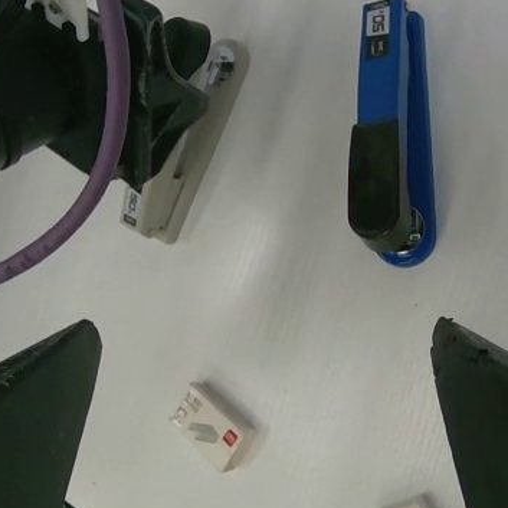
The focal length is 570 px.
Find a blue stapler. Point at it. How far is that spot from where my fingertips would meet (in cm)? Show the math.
Where the fingertips would meet: at (265, 333), depth: about 14.9 cm
Blue stapler: at (392, 193), depth: about 27.8 cm
Forward = object depth - fingertip depth = 27.8 - 14.9 = 12.9 cm
Right of the fingertips: about 5.9 cm
Down from the fingertips: about -5.1 cm
Total distance = sqrt(forward^2 + right^2 + down^2) = sqrt(12.9^2 + 5.9^2 + (-5.1)^2) = 15.1 cm
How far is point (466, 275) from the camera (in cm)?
31.3
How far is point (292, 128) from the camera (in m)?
0.38
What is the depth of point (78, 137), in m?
0.29
